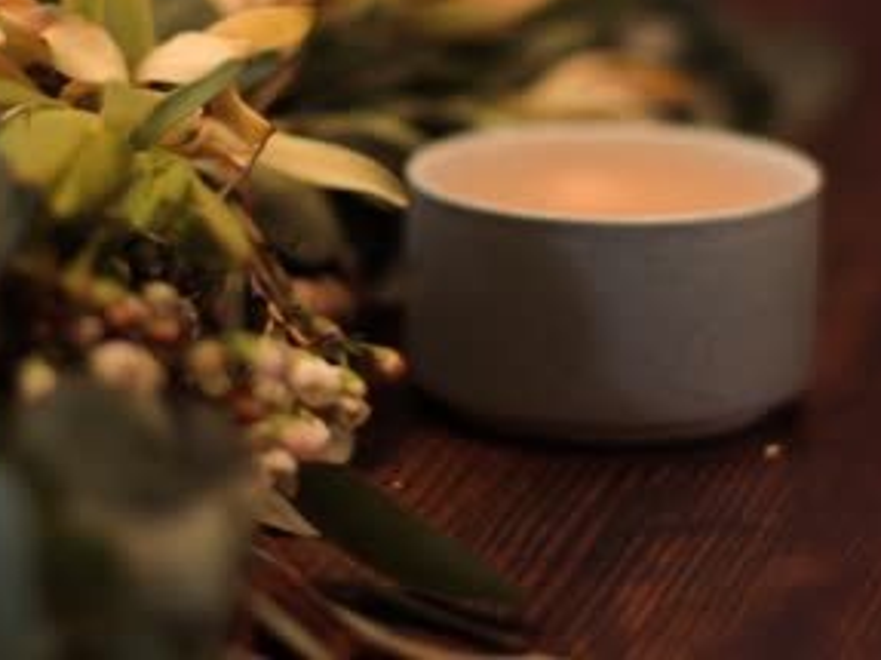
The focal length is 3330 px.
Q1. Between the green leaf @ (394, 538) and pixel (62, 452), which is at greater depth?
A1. the green leaf @ (394, 538)

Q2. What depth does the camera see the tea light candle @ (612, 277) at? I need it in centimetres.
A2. 61.0 cm

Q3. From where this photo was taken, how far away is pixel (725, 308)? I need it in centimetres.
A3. 61.8 cm

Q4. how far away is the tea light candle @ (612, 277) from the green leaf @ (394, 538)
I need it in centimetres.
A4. 8.2 cm

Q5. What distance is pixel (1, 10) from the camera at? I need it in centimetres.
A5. 56.2 cm

